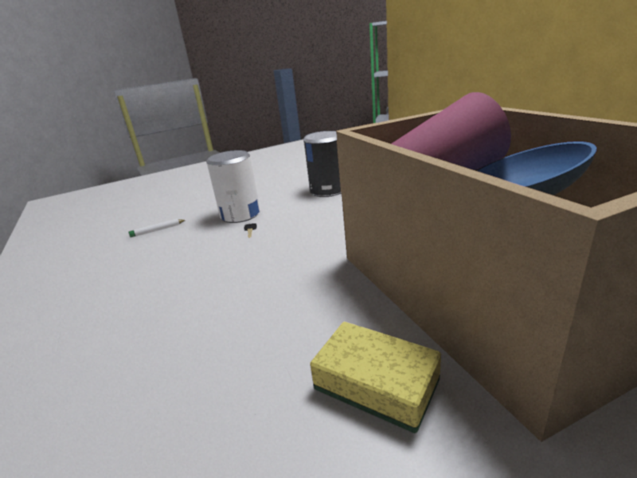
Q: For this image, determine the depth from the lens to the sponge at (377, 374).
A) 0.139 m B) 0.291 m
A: B
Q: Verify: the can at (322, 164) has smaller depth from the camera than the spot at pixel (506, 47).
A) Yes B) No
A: A
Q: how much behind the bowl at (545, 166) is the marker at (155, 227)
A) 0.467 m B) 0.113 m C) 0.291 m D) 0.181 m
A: C
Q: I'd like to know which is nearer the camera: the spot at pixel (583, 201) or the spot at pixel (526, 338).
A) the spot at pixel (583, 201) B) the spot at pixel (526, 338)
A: B
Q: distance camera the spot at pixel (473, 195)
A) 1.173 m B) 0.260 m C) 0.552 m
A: B
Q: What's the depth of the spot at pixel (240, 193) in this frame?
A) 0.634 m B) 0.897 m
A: A
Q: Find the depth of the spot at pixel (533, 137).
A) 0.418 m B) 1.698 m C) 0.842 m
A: A
